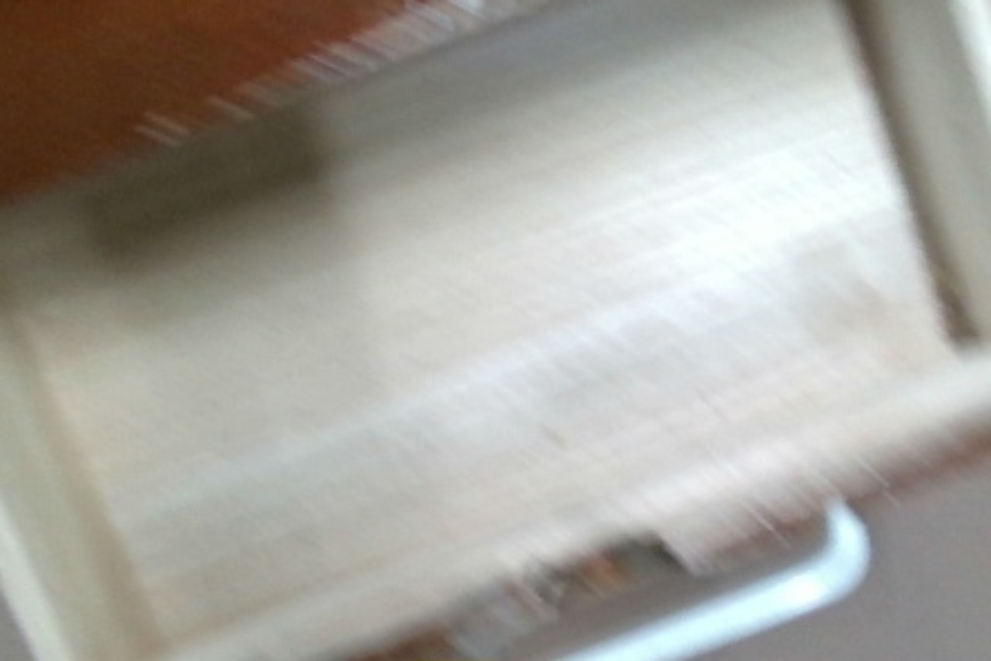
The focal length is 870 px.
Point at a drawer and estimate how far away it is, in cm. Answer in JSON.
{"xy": [680, 259], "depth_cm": 28.8}
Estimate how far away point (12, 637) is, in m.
0.412
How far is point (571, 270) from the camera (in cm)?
28.6
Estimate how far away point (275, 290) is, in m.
0.282
